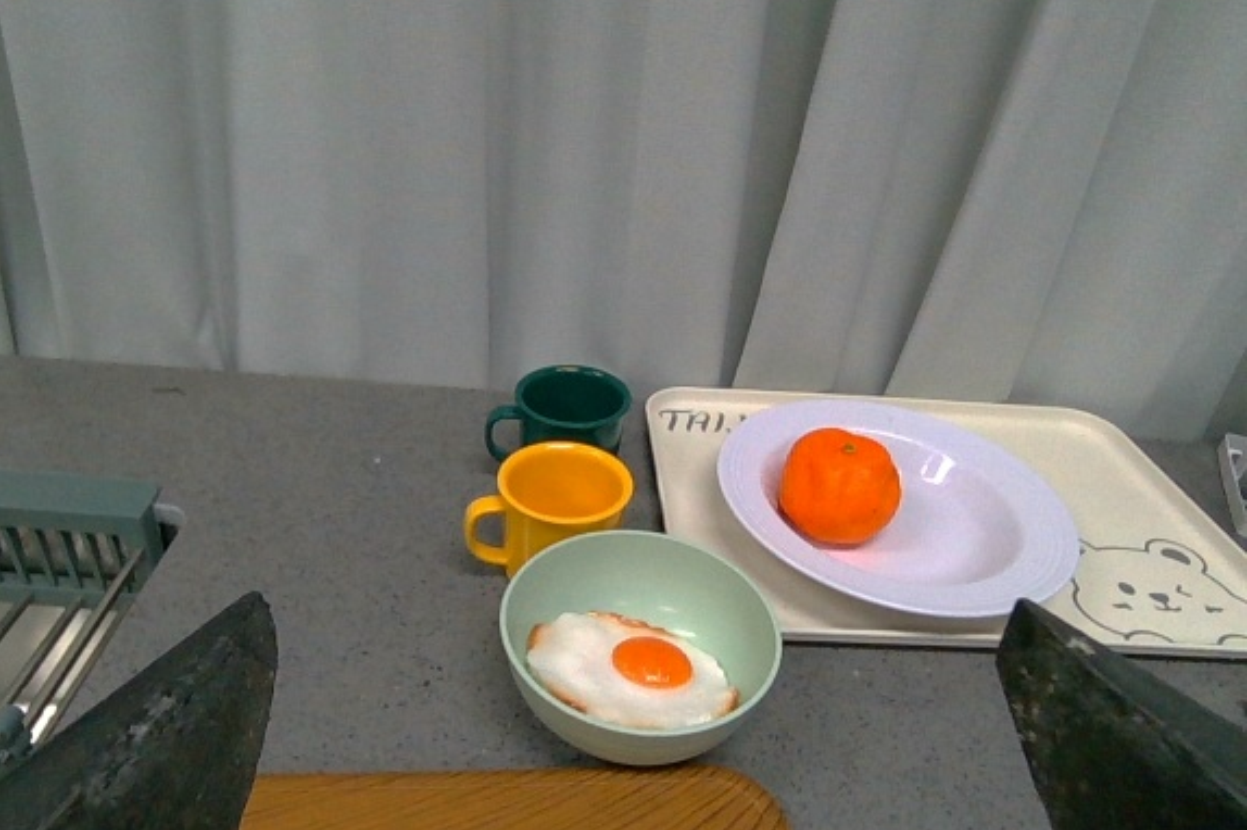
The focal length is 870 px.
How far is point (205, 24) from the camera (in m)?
0.59
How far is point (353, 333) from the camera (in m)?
0.70
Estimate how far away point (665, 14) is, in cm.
54.8
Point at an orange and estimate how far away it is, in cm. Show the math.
Location: (839, 485)
Endpoints: (782, 471), (899, 506)
Size in the image = √((899 − 782)² + (506 − 471)²) = 122 px
Physical size ≈ 7.3 cm
Distance = focal length × physical size ÷ size in the image = 870 × 7.3 ÷ 122 = 52.1 cm
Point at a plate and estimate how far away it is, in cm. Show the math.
Location: (978, 539)
Endpoints: (721, 449), (1073, 566)
Size in the image = √((1073 − 721)² + (566 − 449)²) = 371 px
Physical size ≈ 22.8 cm
Distance = focal length × physical size ÷ size in the image = 870 × 22.8 ÷ 371 = 53.5 cm
